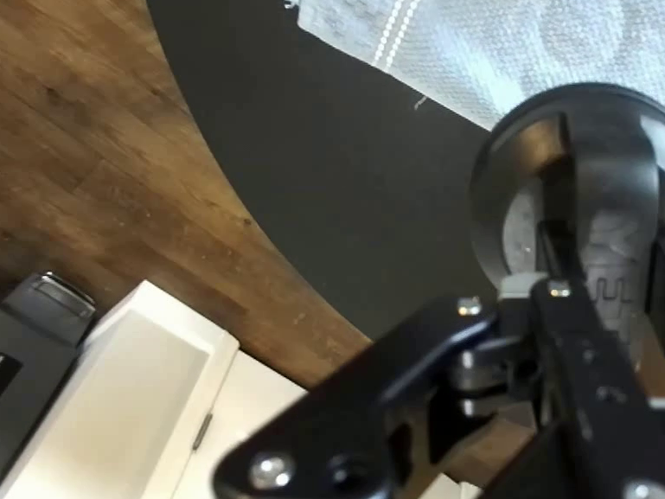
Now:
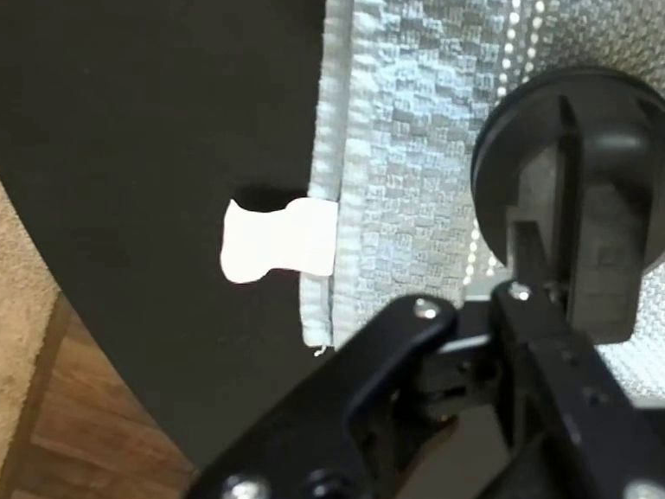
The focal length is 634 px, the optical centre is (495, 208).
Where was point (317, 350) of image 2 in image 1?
[287, 4]
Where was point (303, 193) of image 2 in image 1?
out of view
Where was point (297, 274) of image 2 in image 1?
out of view
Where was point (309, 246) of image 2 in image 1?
out of view
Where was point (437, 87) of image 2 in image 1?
out of view
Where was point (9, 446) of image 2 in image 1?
out of view
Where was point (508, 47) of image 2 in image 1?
out of view
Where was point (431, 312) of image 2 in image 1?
on the gripper
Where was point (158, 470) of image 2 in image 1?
[52, 167]
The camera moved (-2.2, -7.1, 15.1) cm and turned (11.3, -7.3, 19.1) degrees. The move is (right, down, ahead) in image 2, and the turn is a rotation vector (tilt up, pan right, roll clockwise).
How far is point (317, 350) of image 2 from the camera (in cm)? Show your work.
Same point in image 1: (287, 4)
Lens distortion: small
Without the rotation = (287, 4) rotated by (-11.3, 7.3, -19.1) degrees = (346, 198)
Parallax in y = 198 - 350 = -152 px
Pixels from centre = 198 - 208 = -10 px
Depth = (focal length * move down - pixels from centre * move ahead) / parallax = (634 * (-7.1) - (-10) * 15.1) / (-152) = (-4501.4 - (-151)) / (-152) = -4350.4 / (-152) = 28.6 cm
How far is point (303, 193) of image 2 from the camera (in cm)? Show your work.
Same point in image 1: out of view, so can't triangulate
Depth ≈ 25.5 cm
